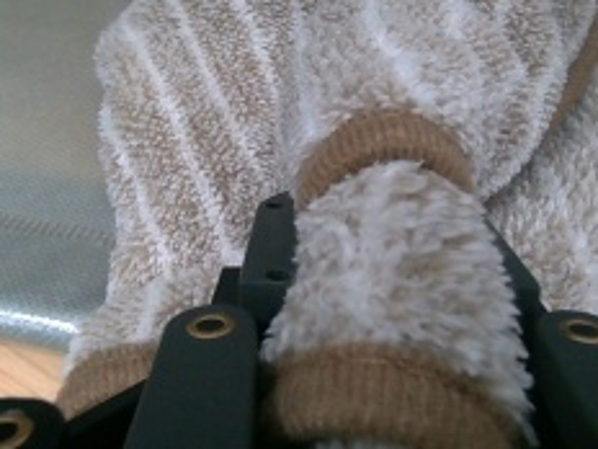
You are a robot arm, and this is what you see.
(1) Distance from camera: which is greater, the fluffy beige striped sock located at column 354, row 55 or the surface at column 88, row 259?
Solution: The surface at column 88, row 259.
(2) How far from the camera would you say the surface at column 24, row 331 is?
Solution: 4.8 inches.
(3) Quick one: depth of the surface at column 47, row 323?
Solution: 4.9 inches.
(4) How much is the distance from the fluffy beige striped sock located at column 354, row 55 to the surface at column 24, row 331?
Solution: 3.6 inches.
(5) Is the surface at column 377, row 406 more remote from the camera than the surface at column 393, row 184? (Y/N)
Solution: N.
